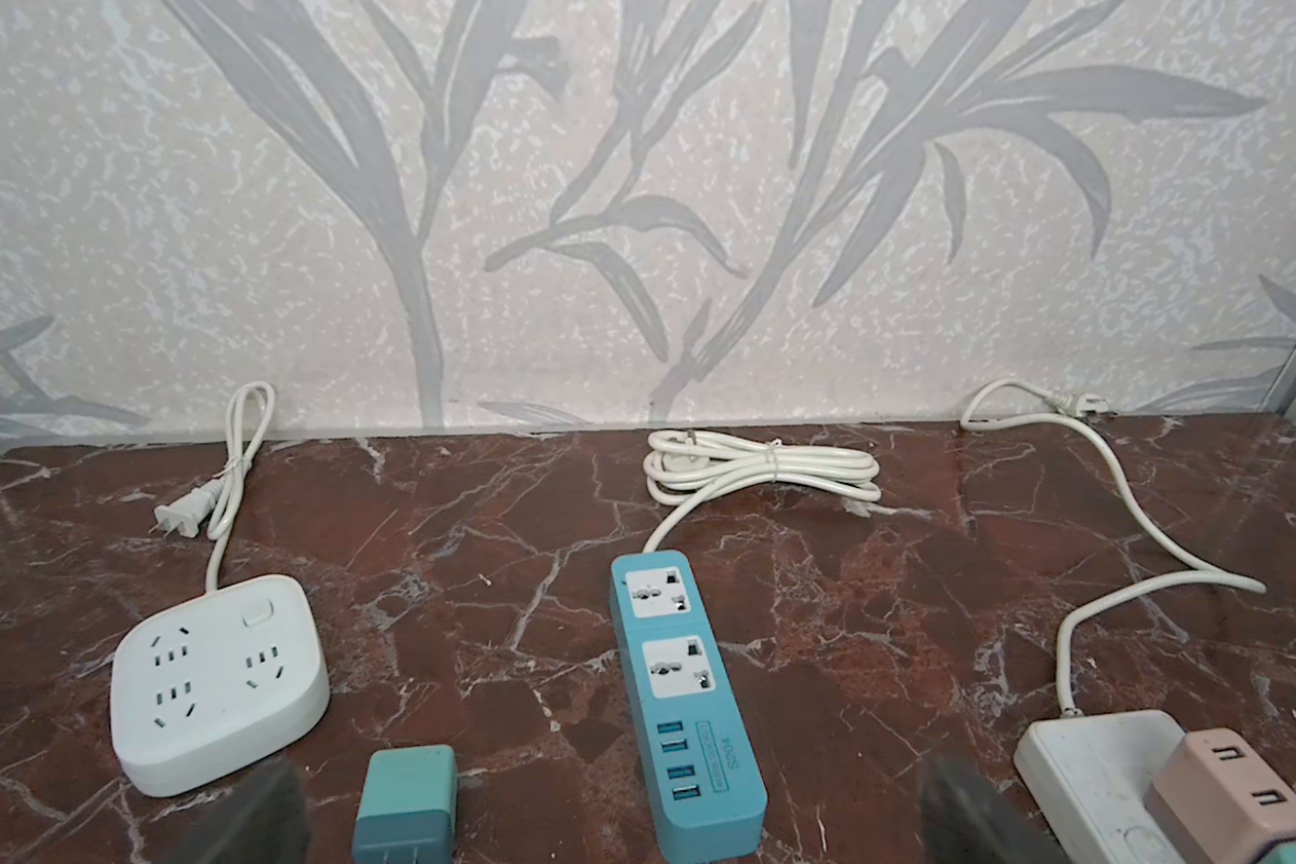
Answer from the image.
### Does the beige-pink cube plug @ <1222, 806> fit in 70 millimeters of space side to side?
yes

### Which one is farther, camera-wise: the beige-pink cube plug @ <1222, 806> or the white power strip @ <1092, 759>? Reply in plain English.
In this photo, of the beige-pink cube plug @ <1222, 806> and the white power strip @ <1092, 759>, the more distant one is the white power strip.

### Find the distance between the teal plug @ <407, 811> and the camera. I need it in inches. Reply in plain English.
The estimated depth of the teal plug @ <407, 811> from the camera is 12.3 inches.

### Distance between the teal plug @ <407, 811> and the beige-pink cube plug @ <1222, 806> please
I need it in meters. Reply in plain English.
Going straight from the teal plug @ <407, 811> to the beige-pink cube plug @ <1222, 806> covers 0.343 meters.

